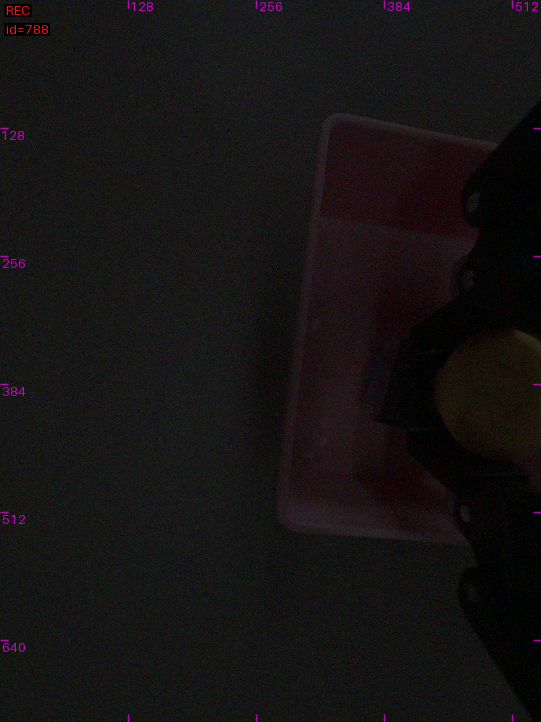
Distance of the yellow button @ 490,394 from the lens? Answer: 5.0in
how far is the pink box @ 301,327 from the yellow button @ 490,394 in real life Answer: 2.5in
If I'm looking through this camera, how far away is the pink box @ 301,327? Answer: 6.1in
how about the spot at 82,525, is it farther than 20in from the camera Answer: no
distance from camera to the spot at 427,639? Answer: 8.4in
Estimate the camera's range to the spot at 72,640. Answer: 7.8in
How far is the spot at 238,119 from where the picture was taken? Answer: 8.8in
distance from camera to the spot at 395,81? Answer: 9.2in
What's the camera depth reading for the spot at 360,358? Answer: 8.6in
